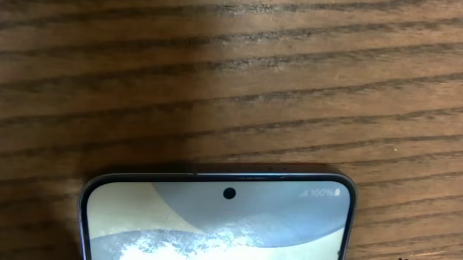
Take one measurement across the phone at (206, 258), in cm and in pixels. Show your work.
Actual span ≈ 7.4 cm
Opposite edges: (84, 258), (343, 258)
Span in the image = 343 - 84 = 259 px
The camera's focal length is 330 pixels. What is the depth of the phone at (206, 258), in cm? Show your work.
Distance from the camera = focal length × actual span / span in the image = 330 × 7.4 / 259 = 9.4 cm
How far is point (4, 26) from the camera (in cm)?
6.8
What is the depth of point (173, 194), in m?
0.08
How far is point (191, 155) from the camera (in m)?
0.09
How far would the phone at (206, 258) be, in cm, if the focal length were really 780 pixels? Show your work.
Distance from the camera = focal length × actual span / span in the image = 780 × 7.4 / 259 = 22.3 cm
